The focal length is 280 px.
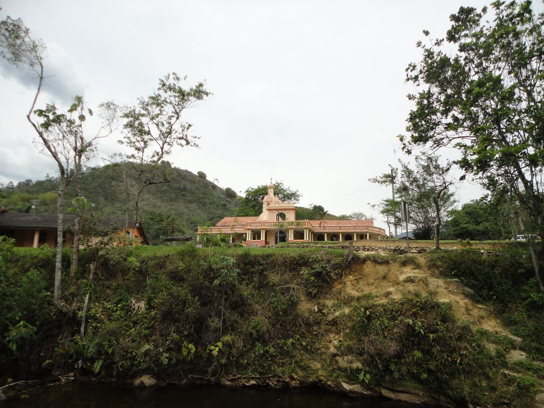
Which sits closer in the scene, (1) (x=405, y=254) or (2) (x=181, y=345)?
(2) (x=181, y=345)

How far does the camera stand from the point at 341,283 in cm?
1105

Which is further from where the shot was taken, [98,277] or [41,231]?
[41,231]

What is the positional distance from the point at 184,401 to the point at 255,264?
5171 mm

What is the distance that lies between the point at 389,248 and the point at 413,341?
798 cm

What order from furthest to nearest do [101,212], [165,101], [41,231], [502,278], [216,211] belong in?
[216,211], [41,231], [165,101], [101,212], [502,278]

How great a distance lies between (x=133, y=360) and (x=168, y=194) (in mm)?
56709

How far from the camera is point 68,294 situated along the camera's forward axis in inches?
422

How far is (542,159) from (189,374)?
41.9ft

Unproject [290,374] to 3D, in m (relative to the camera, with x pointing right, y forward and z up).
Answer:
(0.60, 8.99, -5.39)

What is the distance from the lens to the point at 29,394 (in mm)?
8266

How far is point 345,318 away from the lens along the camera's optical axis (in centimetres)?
983

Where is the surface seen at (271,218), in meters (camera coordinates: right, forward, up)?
(-0.09, 31.97, -1.62)

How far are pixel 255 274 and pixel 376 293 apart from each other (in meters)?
4.64

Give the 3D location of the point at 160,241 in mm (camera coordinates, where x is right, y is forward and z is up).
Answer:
(-13963, 35594, -4732)

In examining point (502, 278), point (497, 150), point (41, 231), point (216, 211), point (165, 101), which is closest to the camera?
point (497, 150)

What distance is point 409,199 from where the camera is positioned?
2669 cm

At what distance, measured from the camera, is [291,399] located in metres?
8.30

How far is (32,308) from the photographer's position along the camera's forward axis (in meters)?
9.70

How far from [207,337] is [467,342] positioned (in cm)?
792

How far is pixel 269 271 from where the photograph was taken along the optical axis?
38.0ft

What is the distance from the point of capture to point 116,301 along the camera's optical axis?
10672 mm

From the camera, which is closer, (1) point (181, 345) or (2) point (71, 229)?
(1) point (181, 345)
